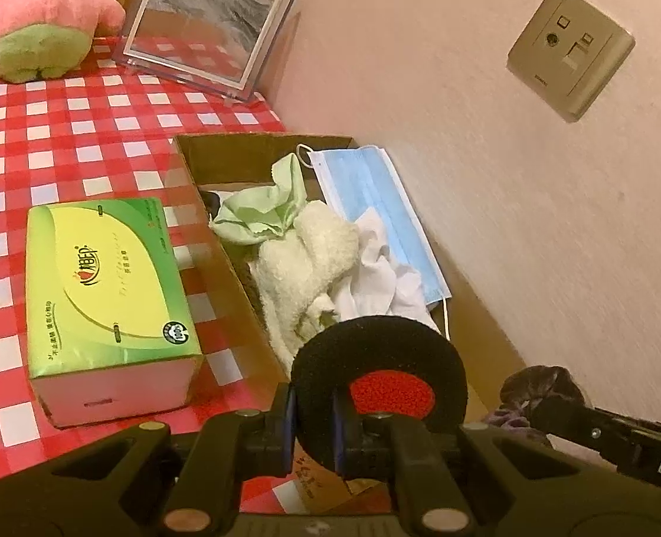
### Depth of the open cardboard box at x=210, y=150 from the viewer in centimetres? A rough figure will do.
40 cm

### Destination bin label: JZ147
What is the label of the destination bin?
JZ147

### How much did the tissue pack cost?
I can't tell its price from the photo.

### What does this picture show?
A gripper is over an open cardboard box holding cloths and a blue face mask, with a green and yellow tissue pack beside it on a red and white checked tablecloth.

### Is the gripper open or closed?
Partly open, with a small gap

